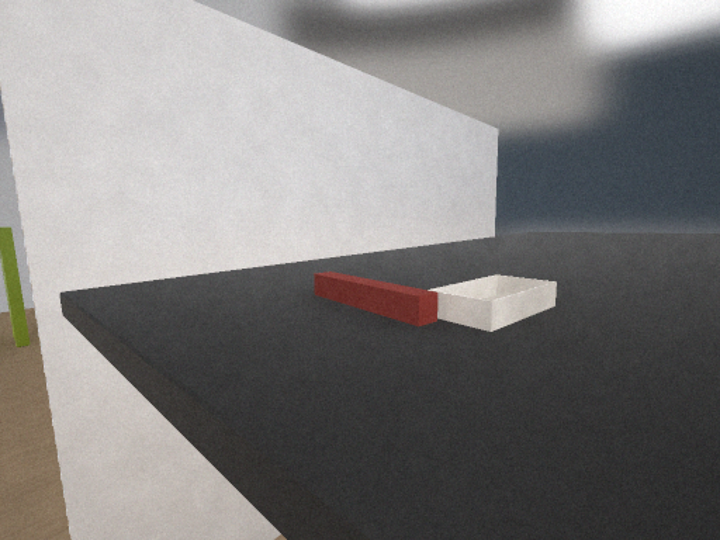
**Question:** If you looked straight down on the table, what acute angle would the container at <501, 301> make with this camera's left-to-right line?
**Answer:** 40°

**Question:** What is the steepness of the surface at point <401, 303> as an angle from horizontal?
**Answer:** 90°

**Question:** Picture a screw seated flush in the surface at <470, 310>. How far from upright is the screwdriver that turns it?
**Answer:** 90°

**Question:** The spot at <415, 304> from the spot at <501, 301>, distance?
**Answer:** 59 mm

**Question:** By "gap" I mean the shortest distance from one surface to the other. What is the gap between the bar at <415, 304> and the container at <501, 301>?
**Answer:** 5 mm

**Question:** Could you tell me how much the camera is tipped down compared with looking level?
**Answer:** 8°

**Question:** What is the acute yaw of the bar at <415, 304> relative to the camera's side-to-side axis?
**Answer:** 52°

